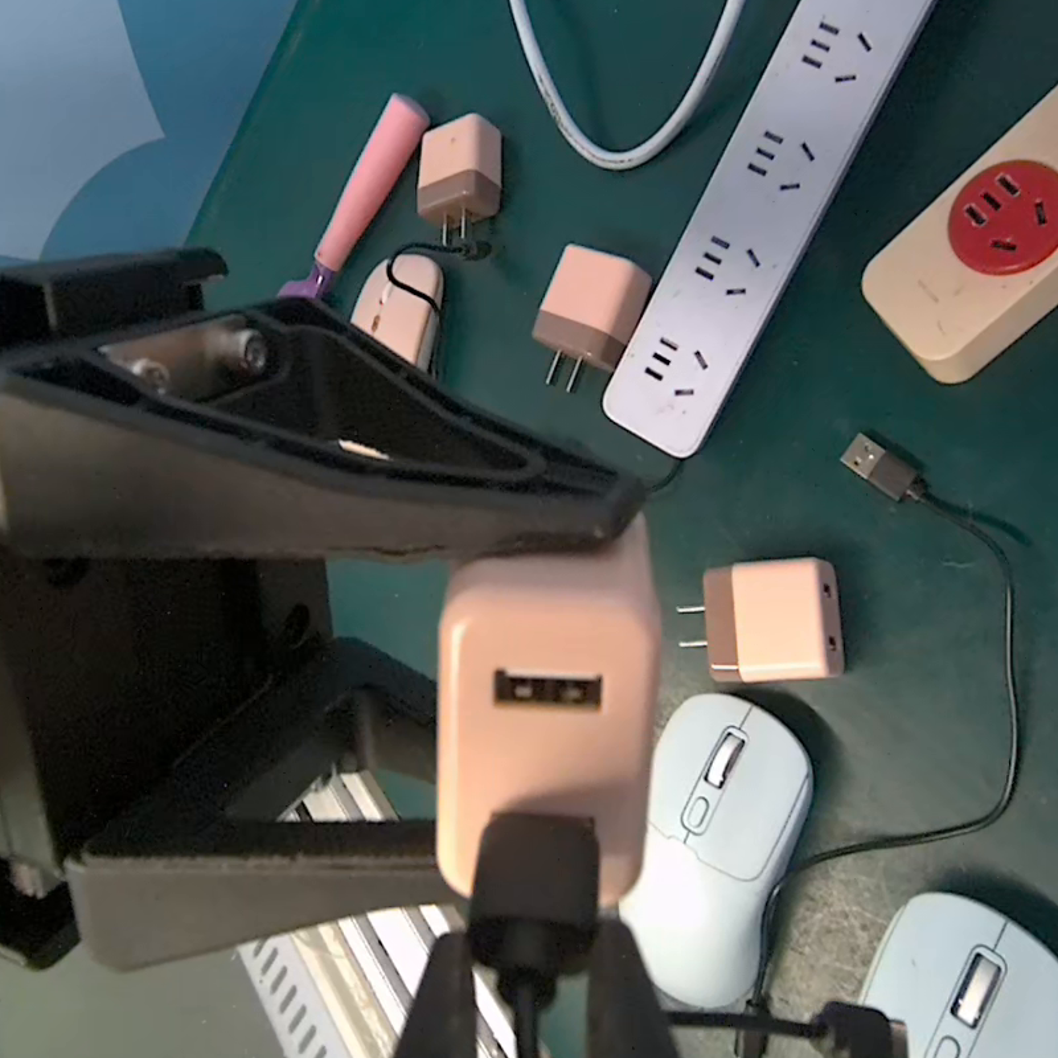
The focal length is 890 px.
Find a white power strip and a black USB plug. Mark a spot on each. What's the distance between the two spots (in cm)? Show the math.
White power strip: at (795, 154), depth ~ 34.1 cm
Black USB plug: at (534, 890), depth ~ 9.1 cm
Gap in the image plane ~ 19.1 cm
Depth gap = 34.1 - 9.1 = 25.0 cm
Distance = sqrt(gap in the image plane**2 + depth gap**2) = sqrt(19.1**2 + 25.0**2) = 31.5 cm
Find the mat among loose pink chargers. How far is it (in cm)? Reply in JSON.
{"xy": [898, 762], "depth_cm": 31.8}
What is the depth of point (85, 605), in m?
0.131
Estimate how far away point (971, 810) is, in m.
0.302
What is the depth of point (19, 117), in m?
0.618
